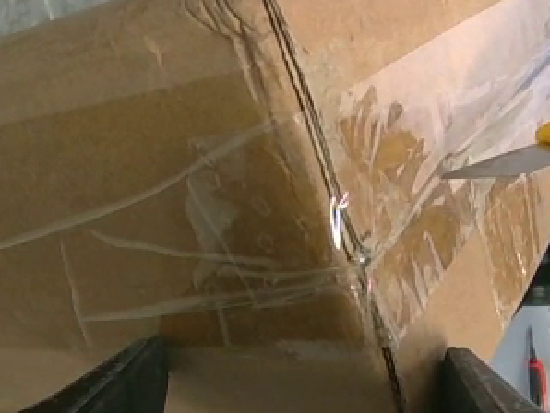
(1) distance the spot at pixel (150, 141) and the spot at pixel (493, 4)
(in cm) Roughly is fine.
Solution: 10 centimetres
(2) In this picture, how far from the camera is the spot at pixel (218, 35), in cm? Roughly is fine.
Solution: 11 centimetres
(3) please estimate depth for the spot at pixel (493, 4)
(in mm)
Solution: 180 millimetres
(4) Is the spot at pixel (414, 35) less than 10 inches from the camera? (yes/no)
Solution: yes
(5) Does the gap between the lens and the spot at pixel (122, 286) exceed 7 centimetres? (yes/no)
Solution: yes
